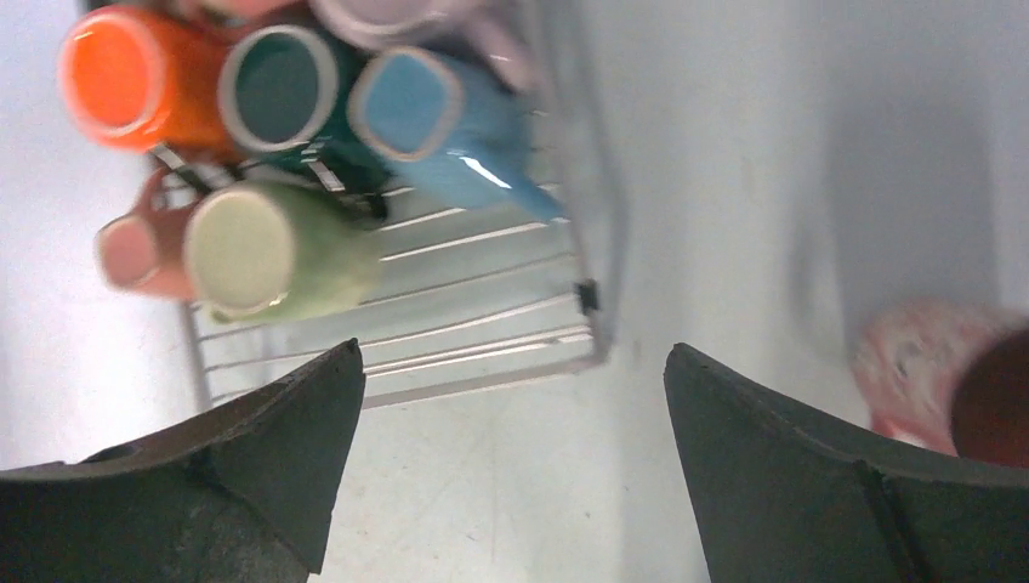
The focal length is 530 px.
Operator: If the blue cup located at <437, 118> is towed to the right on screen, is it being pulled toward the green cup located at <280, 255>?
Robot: No
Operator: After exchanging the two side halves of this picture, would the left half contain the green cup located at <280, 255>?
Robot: No
